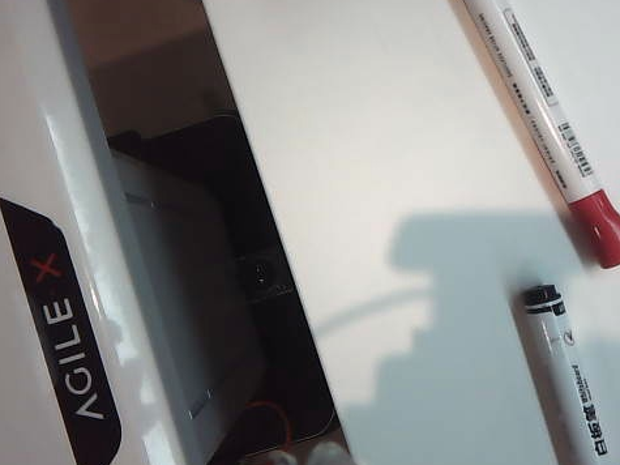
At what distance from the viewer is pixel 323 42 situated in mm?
266

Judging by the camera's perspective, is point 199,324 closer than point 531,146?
No

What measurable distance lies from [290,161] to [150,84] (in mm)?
936

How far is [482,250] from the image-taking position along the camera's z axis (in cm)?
25.3

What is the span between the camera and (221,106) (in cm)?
109.7

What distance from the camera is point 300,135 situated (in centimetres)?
26.9

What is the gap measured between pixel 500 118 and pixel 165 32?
99.4cm

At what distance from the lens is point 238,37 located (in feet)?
0.900

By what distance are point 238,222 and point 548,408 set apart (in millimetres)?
741

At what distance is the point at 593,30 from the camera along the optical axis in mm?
243

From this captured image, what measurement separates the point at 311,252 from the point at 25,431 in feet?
0.555

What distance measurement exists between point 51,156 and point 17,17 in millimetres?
70

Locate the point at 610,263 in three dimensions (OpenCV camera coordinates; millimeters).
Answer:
(121, 12, 232)

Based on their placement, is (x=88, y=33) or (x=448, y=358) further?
(x=88, y=33)

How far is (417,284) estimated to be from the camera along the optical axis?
0.851 ft

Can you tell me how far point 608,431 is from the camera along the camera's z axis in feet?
0.798

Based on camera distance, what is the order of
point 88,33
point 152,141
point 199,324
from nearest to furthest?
1. point 199,324
2. point 152,141
3. point 88,33

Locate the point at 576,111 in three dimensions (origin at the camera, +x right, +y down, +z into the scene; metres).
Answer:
(0.113, -0.051, 0.244)

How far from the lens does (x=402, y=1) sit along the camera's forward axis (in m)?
0.259

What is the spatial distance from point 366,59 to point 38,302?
7.77 inches

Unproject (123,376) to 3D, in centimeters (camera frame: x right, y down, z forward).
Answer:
(-9.1, 7.0, 29.9)

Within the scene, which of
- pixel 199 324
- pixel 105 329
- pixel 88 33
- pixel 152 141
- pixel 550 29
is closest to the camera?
pixel 550 29
